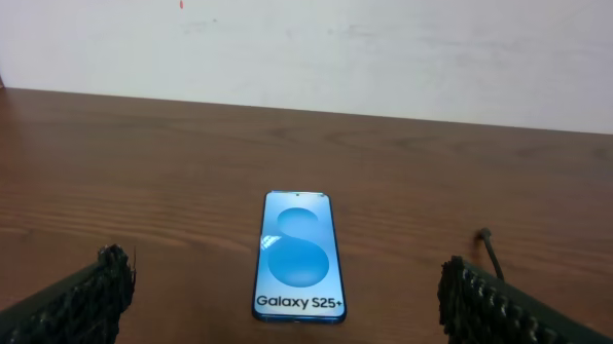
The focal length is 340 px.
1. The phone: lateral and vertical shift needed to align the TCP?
0.011 meters right, 0.146 meters down
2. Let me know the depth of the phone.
0.283 meters
